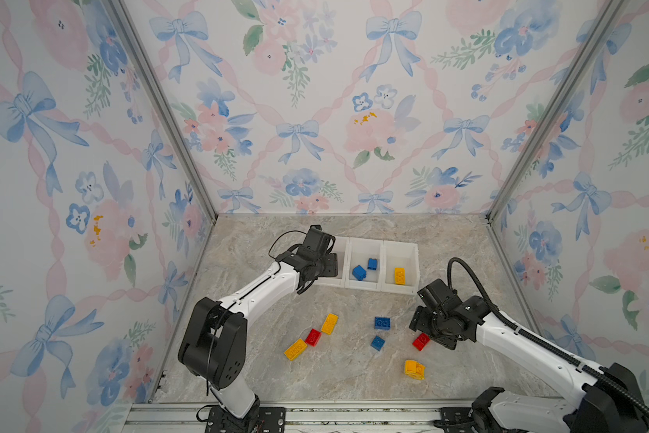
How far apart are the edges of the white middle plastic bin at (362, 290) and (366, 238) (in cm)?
18.7
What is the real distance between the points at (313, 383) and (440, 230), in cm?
76.0
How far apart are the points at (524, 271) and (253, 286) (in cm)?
99.3
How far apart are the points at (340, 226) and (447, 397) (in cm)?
69.9
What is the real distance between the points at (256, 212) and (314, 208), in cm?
25.4
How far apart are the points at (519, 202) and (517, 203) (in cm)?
2.1
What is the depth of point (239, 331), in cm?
45.1
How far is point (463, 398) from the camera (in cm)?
80.2
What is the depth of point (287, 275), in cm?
59.6
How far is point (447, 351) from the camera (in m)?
0.881
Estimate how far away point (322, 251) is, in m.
0.717
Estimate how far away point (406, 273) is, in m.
1.047
